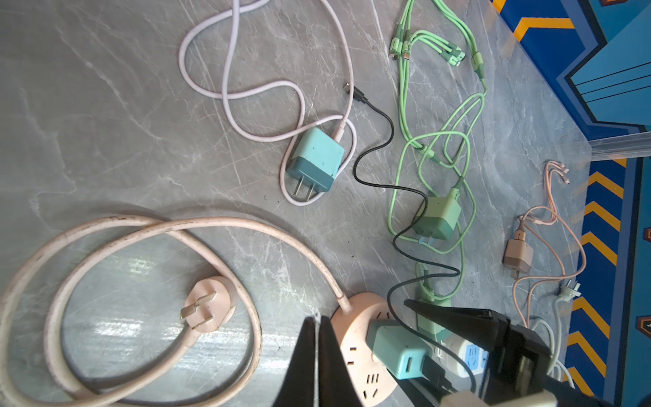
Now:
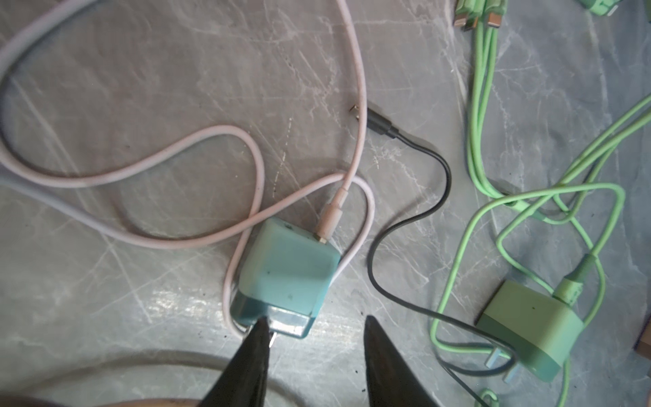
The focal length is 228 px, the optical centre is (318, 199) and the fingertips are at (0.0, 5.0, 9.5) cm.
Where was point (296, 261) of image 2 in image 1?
[325, 146]
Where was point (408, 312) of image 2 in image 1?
[375, 206]
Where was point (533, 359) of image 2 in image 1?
[438, 223]
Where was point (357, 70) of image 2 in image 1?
[349, 66]
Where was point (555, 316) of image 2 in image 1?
[447, 202]
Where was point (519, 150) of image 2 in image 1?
[425, 125]
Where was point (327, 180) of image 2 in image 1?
[335, 116]
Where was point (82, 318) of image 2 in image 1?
[205, 173]
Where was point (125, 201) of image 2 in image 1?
[235, 111]
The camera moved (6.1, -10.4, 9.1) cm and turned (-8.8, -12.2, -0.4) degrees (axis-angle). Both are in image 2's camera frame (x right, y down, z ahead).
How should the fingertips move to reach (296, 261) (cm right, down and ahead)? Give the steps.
Match in image 1: (325, 146)
Lens distortion: small, but non-square pixels can throw off triangulation
Depth by eye ≈ 10.6 cm
Right of the camera ≈ -1.1 cm
Down from the camera ≈ 2.7 cm
Offset = (right, down, depth) − fingertips = (-1.1, 2.7, 10.6) − (0.0, 5.0, 9.5) = (-1.1, -2.3, 1.1) cm
Between the fingers? no
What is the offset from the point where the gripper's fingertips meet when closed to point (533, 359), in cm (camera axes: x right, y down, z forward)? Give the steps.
Match in image 1: (438, 223)
Lens distortion: small
With the camera's turn undone = (438, 223) rotated by (8.8, 12.2, 0.4) degrees = (508, 190)
Disparity in y = 190 − 359 = -169 px
Pixels from centre = 190 − 199 = -9 px
Depth = (focal length × move down − pixels from centre × move ahead) / disparity = (228 × (-10.4) − (-9) × 9.1) / (-169) = (-2371.2 − (-81.9)) / (-169) = -2289.3 / (-169) = 13.5 cm
Right of the camera ≈ 12.7 cm
Down from the camera ≈ 8.8 cm
Offset = (right, down, depth) − fingertips = (12.7, 8.8, 13.5) − (0.0, 5.0, 9.5) = (12.7, 3.8, 4.0) cm
Between the fingers? no
